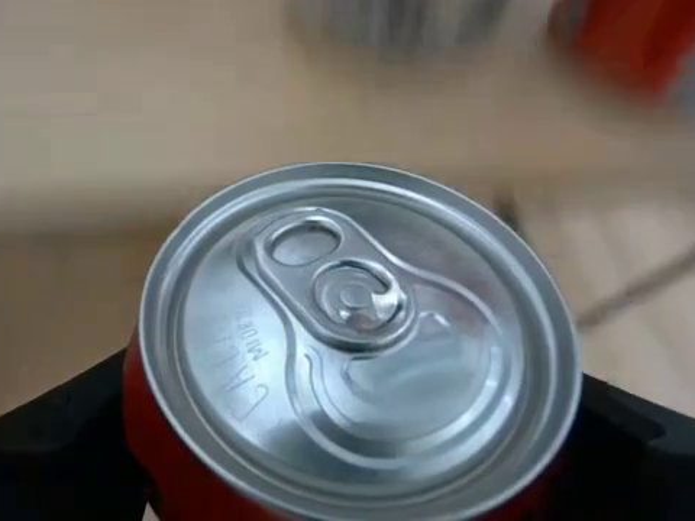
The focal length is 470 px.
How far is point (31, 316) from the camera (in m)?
0.24
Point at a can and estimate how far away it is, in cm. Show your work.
Position in the image: (358, 332)
Endpoints: (139, 341), (576, 341)
Apparent span = 576 - 139 = 437 px
Actual span ≈ 6.0 cm
Depth = focal length × actual span / apparent span = 470 × 6.0 / 437 = 6.5 cm
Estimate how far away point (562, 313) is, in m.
0.07
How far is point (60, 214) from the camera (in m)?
0.27
